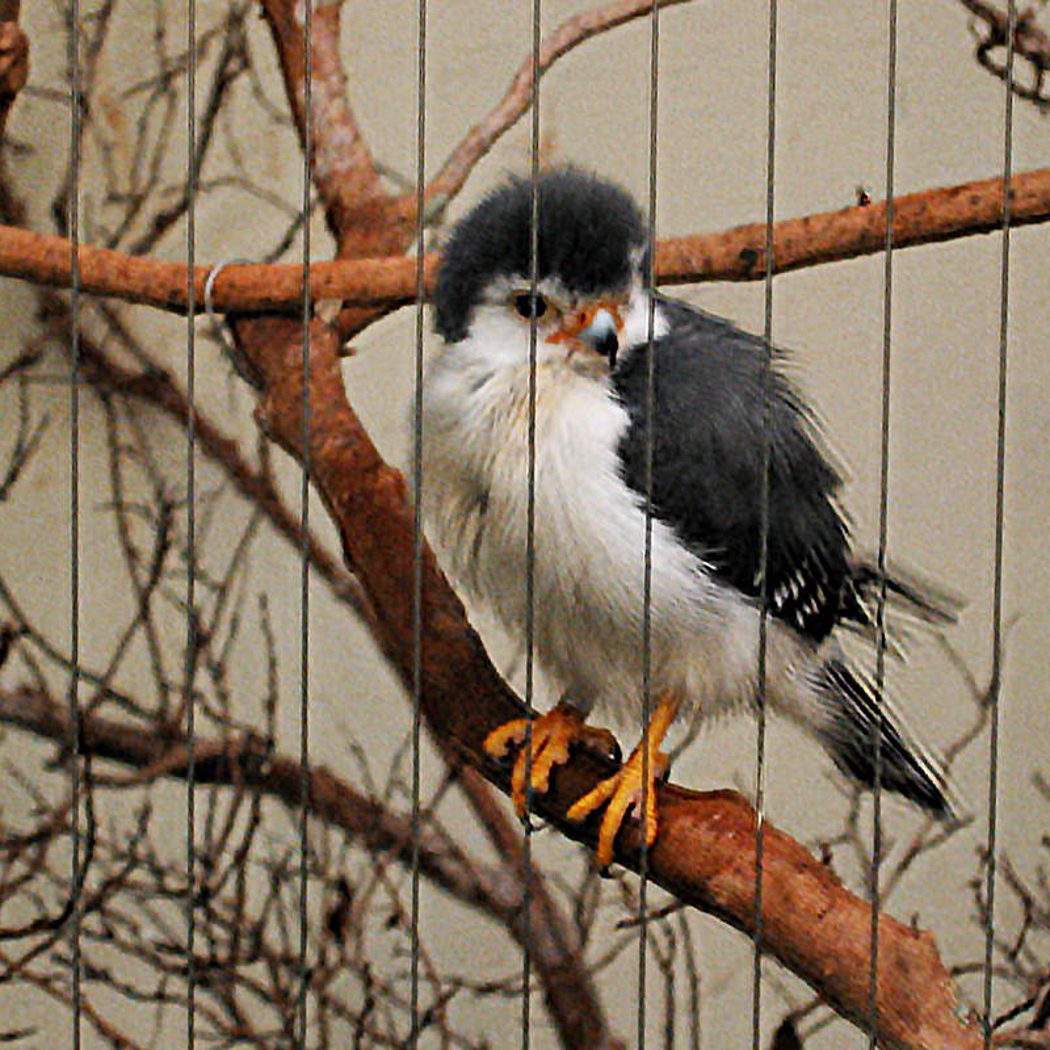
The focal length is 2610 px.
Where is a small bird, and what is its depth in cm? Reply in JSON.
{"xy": [634, 465], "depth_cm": 60.7}
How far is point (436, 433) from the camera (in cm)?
62.7
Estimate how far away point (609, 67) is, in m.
0.755
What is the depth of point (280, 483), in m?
0.814
